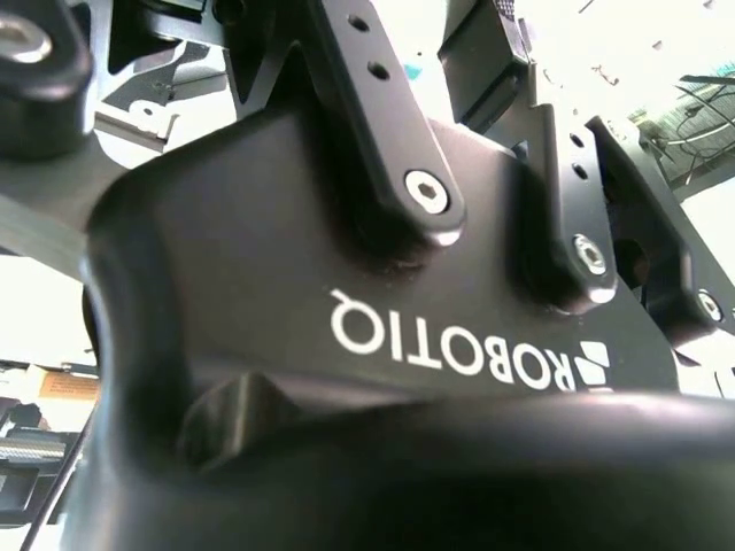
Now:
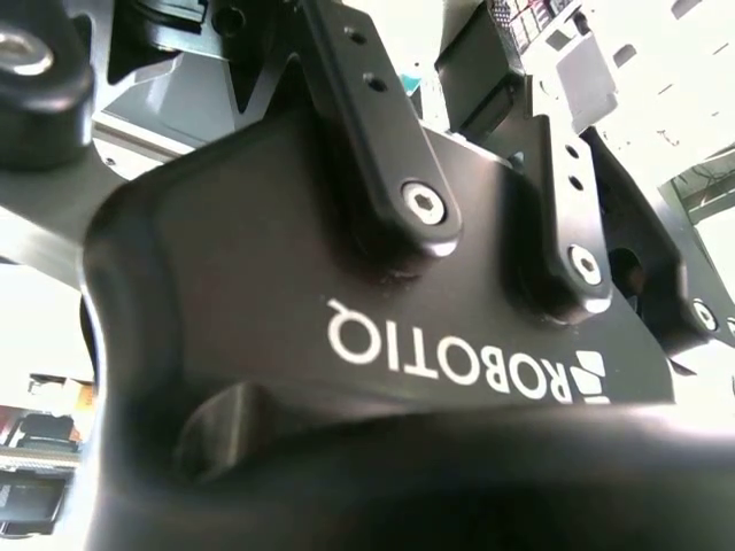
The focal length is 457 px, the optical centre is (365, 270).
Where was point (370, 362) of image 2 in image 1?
moved
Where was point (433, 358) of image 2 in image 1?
moved
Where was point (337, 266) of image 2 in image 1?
moved
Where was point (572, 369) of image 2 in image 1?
moved
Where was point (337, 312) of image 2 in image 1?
moved
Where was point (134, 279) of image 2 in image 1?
moved
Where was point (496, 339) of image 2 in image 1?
moved
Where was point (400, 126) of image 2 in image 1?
moved
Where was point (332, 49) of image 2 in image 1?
moved
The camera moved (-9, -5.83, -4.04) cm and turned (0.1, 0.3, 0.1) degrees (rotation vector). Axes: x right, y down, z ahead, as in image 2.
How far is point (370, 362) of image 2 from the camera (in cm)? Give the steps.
Same point in image 1: it moved, so can't triangulate
Depth by eye ≈ 6.9 cm
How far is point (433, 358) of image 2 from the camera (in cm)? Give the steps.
Same point in image 1: it moved, so can't triangulate
Depth by eye ≈ 7.4 cm
